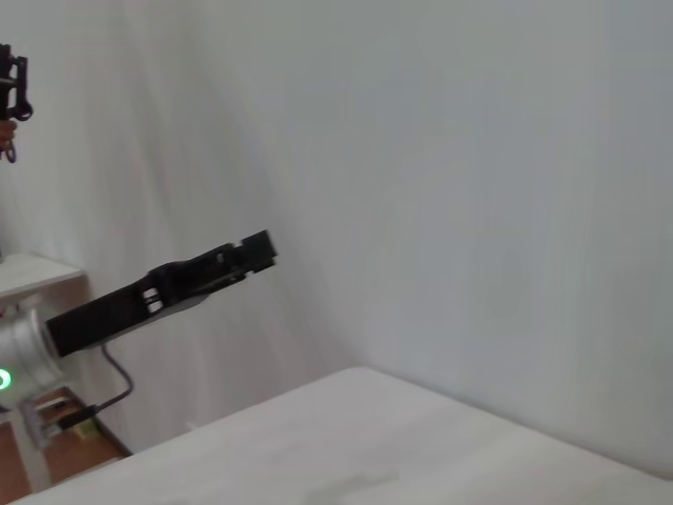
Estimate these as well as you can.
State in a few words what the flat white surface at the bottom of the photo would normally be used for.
Placing or working on things
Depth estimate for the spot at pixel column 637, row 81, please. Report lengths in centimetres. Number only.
47.1
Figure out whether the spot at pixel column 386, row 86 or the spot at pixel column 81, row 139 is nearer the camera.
spot at pixel column 386, row 86
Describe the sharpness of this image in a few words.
Soft and slightly blurry
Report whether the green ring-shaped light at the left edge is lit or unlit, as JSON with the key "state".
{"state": "lit"}
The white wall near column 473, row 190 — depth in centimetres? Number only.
61.4
